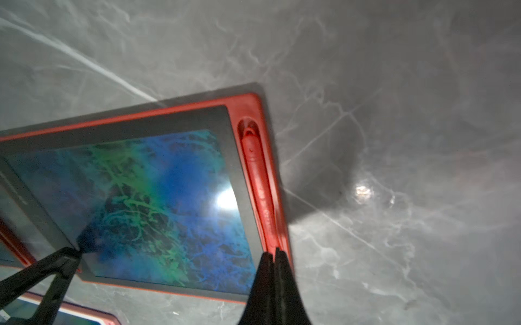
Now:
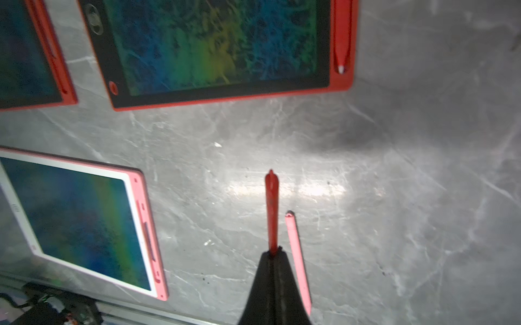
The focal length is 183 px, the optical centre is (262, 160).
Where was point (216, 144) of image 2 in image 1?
[174, 312]
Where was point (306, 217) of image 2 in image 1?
out of view
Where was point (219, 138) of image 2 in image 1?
[176, 310]
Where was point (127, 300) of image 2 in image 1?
out of view
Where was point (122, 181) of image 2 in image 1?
[98, 323]
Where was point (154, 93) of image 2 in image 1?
[114, 277]
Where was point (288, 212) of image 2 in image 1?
out of view
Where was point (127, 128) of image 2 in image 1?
[94, 289]
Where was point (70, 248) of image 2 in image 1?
out of view
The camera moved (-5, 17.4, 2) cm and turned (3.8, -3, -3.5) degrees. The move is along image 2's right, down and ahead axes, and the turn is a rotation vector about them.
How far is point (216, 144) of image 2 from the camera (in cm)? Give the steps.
Same point in image 1: (174, 312)
Lens distortion: small, but non-square pixels can throw off triangulation
Depth ≈ 17.0 cm
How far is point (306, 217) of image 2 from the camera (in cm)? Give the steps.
Same point in image 1: out of view, so can't triangulate
Depth ≈ 16.9 cm
